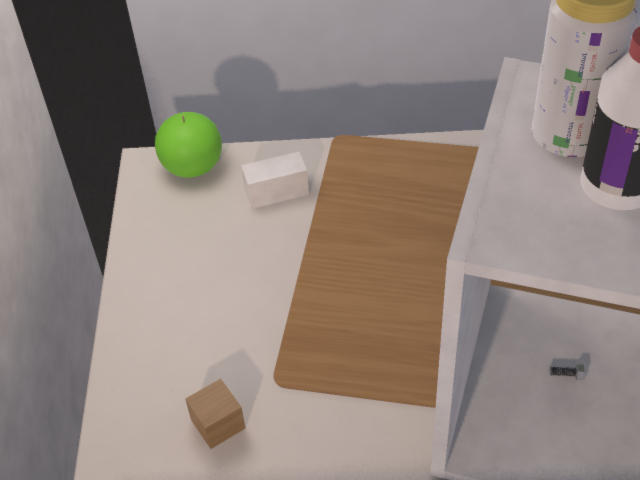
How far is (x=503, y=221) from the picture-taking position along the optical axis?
763mm

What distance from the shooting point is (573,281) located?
0.723 meters

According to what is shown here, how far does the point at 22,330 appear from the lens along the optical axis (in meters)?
1.139

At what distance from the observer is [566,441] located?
0.993 metres

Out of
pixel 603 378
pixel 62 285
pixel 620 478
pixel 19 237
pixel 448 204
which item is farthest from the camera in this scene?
pixel 62 285

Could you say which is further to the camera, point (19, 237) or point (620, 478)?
point (19, 237)

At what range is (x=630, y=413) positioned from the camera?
3.315 ft

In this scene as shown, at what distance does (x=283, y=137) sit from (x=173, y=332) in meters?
0.615

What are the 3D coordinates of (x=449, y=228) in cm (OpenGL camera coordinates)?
(15.5, 1.4, -120.2)

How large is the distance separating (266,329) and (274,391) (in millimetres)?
82

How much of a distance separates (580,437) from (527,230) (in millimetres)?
329

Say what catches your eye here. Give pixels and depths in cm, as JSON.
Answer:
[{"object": "bolt", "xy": [569, 371], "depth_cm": 103.3}]

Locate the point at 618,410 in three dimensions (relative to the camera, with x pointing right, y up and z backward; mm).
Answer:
(301, -172, -1013)

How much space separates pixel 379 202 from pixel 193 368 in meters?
0.316

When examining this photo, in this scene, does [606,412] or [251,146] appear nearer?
[606,412]

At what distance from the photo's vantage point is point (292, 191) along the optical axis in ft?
4.071

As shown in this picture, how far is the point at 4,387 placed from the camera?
106.9cm

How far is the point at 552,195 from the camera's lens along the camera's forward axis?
0.779 metres
